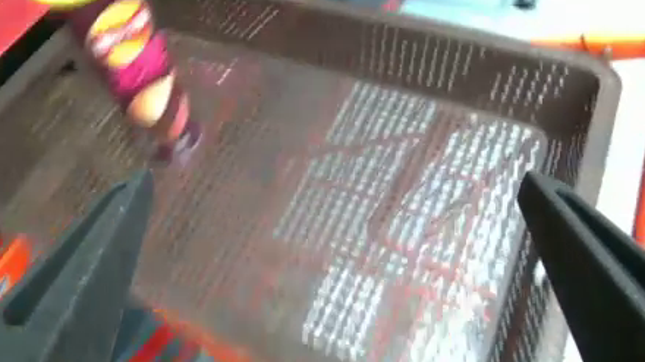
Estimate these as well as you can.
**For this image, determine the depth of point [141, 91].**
42.6cm

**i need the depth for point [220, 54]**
61.3cm

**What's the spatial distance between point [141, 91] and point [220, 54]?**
20.6cm

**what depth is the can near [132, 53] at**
39.5cm

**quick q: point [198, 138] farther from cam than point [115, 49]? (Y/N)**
Y

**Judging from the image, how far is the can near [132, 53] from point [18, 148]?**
20.3cm

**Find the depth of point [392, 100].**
56.5cm

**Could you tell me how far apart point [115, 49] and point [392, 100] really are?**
30.7cm

